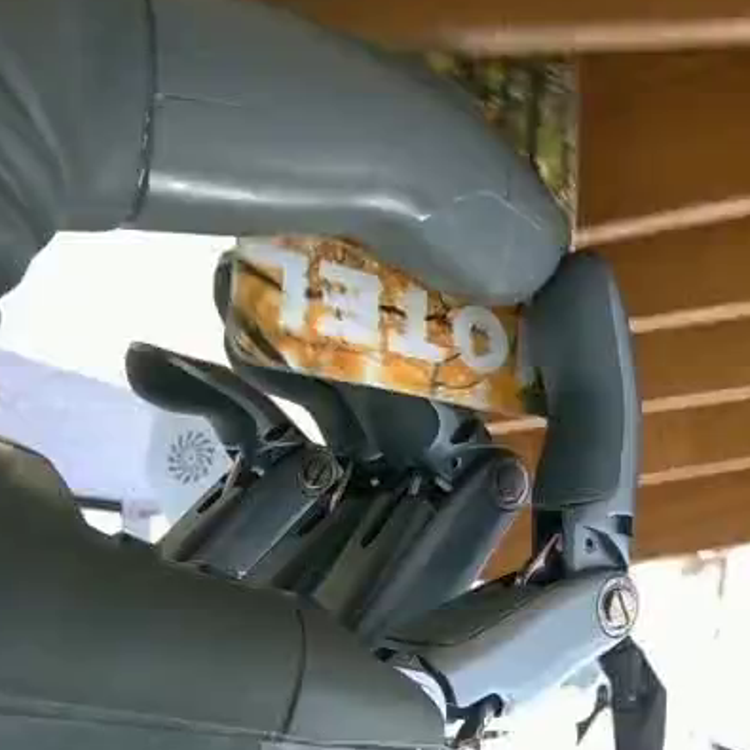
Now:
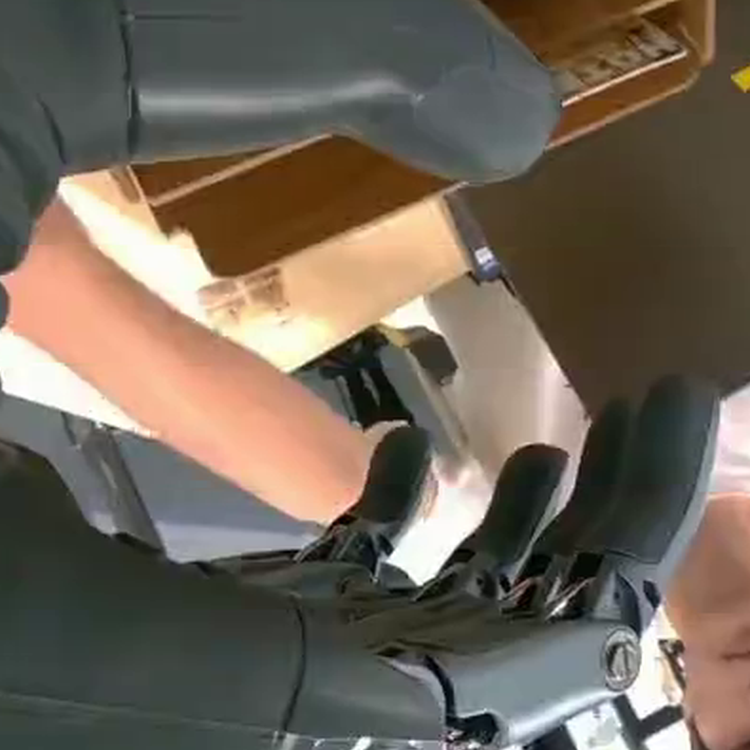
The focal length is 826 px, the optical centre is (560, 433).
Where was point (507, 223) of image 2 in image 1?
out of view
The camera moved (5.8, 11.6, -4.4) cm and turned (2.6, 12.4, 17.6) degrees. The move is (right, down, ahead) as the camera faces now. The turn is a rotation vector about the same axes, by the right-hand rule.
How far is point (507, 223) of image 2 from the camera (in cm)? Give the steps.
Match in image 1: out of view, so can't triangulate
Depth by eye ≈ 37.8 cm
